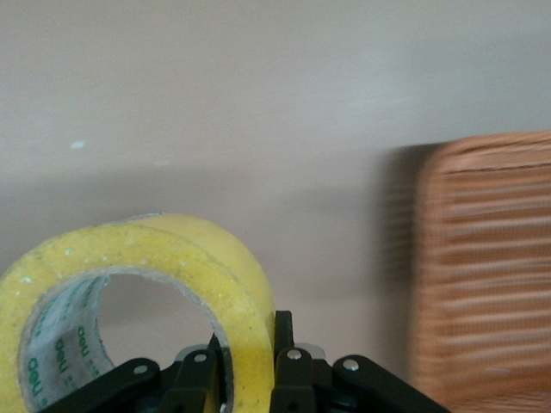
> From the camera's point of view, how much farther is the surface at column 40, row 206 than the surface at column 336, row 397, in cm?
That's about 18.3 centimeters.
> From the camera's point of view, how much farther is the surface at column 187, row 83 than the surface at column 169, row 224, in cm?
That's about 15.6 centimeters.
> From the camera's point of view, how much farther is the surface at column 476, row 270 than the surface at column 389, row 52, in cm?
That's about 5.0 centimeters.
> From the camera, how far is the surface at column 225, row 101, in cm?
I'd say 28.8 centimeters.
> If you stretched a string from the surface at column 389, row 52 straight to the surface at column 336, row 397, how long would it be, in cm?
The distance is about 28.6 centimeters.
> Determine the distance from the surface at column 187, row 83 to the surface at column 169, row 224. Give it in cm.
Roughly 19.5 centimeters in a straight line.
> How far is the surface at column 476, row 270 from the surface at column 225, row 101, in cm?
Estimated: 30.3 centimeters.
